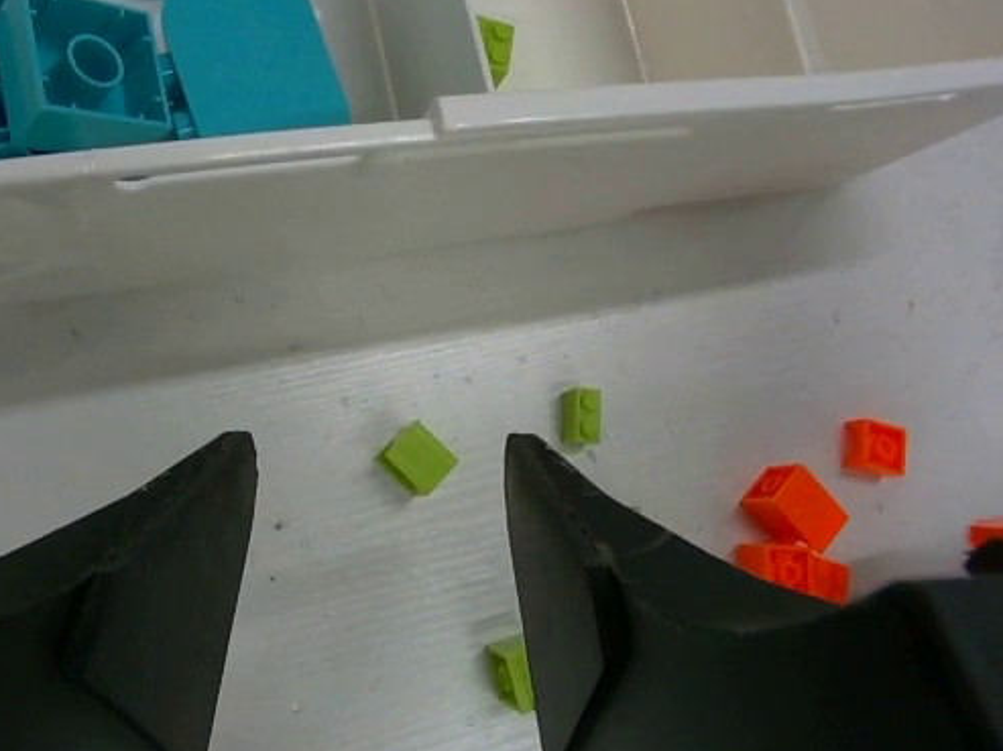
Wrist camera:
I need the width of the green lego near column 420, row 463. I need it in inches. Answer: 0.7
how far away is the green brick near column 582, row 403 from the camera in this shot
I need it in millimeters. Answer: 228
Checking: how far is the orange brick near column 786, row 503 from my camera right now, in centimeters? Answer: 23.1
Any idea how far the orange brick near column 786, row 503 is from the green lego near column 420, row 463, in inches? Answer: 4.4
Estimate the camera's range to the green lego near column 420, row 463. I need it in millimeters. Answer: 207
